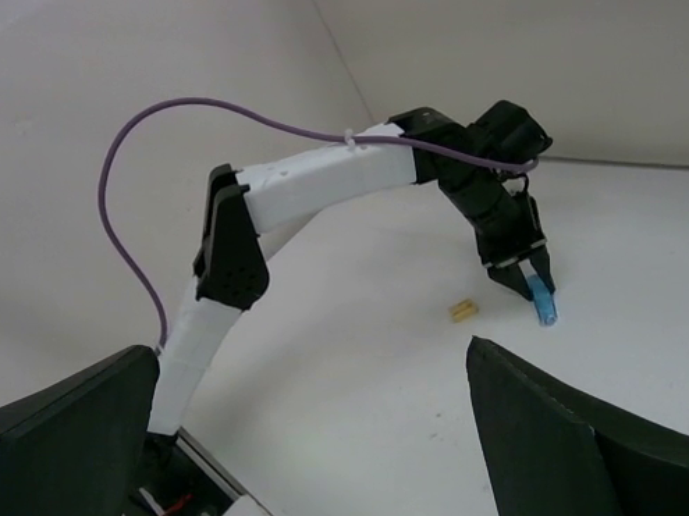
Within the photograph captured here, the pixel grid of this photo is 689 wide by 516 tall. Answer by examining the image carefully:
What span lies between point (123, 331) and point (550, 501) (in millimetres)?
950

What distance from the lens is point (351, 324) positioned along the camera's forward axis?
0.83m

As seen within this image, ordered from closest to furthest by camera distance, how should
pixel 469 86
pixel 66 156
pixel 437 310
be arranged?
pixel 437 310
pixel 66 156
pixel 469 86

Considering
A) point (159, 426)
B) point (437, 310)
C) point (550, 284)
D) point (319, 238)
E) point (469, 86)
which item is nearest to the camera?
point (159, 426)

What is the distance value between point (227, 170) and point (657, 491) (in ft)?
1.77

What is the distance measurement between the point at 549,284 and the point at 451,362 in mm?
152

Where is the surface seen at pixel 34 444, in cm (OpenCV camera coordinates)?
(-5.0, 3.0, 8.6)

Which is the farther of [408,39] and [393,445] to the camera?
[408,39]

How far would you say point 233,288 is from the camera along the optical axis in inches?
21.96

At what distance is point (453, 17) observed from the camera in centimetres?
91.1

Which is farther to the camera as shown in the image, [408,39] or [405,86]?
[405,86]

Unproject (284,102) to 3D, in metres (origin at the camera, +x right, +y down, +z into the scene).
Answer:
(-0.118, -0.305, 1.088)

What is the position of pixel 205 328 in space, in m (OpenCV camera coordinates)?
(-0.149, 0.076, 0.581)

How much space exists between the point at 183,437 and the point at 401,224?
0.50 m

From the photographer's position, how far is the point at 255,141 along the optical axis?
1058 millimetres

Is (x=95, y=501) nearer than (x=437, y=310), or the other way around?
(x=95, y=501)

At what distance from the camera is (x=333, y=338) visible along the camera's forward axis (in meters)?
0.82

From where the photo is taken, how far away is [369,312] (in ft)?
2.73

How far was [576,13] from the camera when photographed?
76.5 centimetres

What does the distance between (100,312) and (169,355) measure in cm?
38.8

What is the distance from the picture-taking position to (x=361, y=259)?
942 millimetres

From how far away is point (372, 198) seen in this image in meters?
1.08

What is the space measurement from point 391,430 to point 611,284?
323mm
